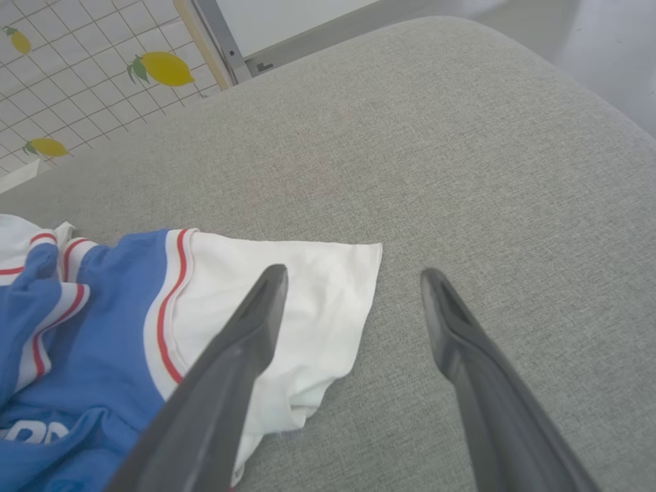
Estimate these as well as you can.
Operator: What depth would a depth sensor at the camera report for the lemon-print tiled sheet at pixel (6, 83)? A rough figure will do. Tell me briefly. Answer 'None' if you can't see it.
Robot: About 66 cm from the camera.
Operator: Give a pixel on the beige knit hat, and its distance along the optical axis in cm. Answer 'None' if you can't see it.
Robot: None
